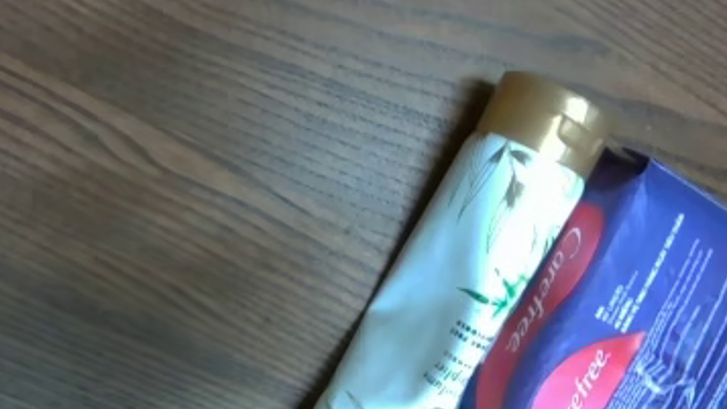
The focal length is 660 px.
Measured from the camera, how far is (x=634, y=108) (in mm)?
296

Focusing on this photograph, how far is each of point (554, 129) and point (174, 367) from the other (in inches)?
6.85

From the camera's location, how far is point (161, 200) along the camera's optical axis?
10.18 inches

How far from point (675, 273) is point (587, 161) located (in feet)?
0.17

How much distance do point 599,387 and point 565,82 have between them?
130 millimetres

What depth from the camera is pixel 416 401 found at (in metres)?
0.24

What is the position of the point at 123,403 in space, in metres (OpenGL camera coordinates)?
(-0.096, -0.080, -0.260)

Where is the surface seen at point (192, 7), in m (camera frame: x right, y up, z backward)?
(-0.065, 0.075, -0.257)

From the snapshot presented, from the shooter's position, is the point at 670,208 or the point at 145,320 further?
the point at 145,320

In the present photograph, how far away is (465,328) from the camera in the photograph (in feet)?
0.79

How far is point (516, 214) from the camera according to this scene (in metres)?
0.24

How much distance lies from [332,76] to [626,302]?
0.465ft

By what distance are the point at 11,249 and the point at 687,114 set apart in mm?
291

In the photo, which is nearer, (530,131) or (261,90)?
(530,131)

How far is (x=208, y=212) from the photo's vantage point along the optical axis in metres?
0.26

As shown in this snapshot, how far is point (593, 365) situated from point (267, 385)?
0.13 metres

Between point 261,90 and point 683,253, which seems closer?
point 683,253

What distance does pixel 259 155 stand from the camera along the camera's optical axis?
0.27 m

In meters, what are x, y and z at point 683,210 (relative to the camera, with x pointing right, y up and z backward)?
(0.117, -0.002, -0.241)

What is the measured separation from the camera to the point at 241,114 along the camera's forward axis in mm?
263

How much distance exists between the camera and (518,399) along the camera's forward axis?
238 mm
